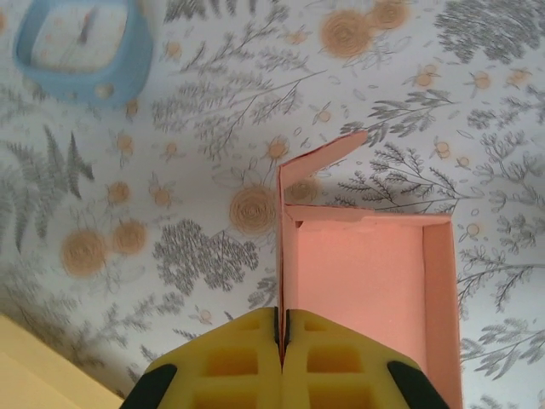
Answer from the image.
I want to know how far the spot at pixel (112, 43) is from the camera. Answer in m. about 0.263m
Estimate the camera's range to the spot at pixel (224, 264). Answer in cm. about 26.6cm
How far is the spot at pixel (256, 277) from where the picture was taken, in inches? about 10.4in
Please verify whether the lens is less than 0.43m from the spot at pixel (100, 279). yep
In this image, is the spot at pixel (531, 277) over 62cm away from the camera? nope
